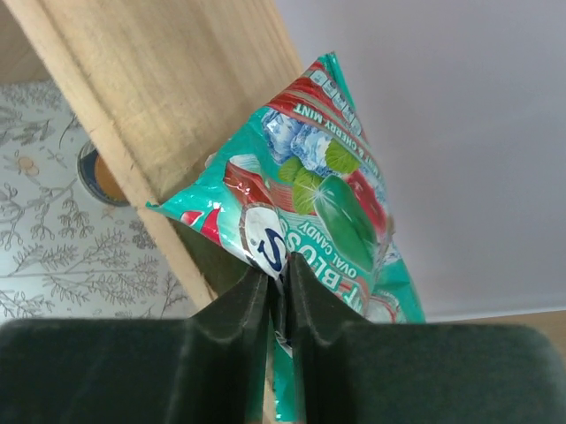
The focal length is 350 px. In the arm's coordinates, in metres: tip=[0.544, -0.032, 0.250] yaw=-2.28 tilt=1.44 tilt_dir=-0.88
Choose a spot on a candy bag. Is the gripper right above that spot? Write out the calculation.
Candy bag: at (294, 185)
Going straight down, the gripper lands at: (280, 260)
Error right in the picture ≈ -0.005 m (measured in the arm's xy plane; from this camera angle, the point appears right of the landing spot)
Error up in the picture ≈ 0.032 m
Picture right, in the arm's axes = (cos(yaw), sin(yaw)) = (cos(-2.28), sin(-2.28)) = (-0.651, -0.759)
Picture up, in the arm's axes = (-sin(yaw), cos(yaw)) = (0.759, -0.651)
Move = error right × picture right + error up × picture up = -0.005 × (-0.651, -0.759) + 0.032 × (0.759, -0.651) = (0.028, -0.017) m
New position = tip + move = (0.544, -0.032) + (0.028, -0.017) = (0.572, -0.049) m
Length of the move = √(0.028² + (-0.017)²) = 0.033 m
Lined up (within 0.02 m)? 0.033 ≥ 0.02, so no
